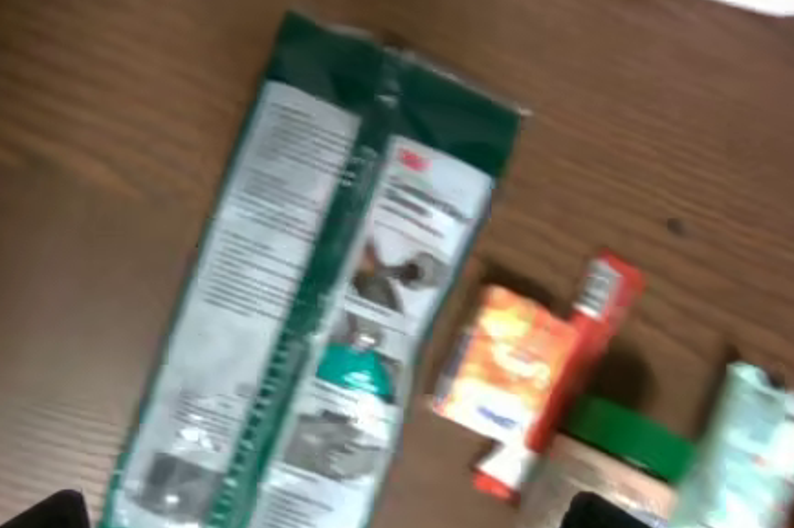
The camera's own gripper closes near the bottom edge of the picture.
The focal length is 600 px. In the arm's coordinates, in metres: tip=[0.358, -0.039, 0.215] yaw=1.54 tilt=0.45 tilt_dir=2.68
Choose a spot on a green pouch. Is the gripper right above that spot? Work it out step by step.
Green pouch: at (374, 145)
Where the gripper would land: (234, 359)
Gap right in the image ≈ 0.070 m
Gap up in the image ≈ 0.110 m
Image right, in the arm's axes = (cos(yaw), sin(yaw)) = (cos(1.54), sin(1.54)) = (0.031, 1.000)
Image up, in the arm's axes = (-sin(yaw), cos(yaw)) = (-1.000, 0.031)
Move = gap right · image right + gap up · image up = 0.070 · (0.031, 1.000) + 0.110 · (-1.000, 0.031) = (-0.108, 0.073) m
New position = tip + move = (0.358, -0.039) + (-0.108, 0.073) = (0.250, 0.034) m
Distance to move = √((-0.108)² + 0.073²) = 0.130 m
Lined up (within 0.02 m)? 0.130 ≥ 0.02, so no
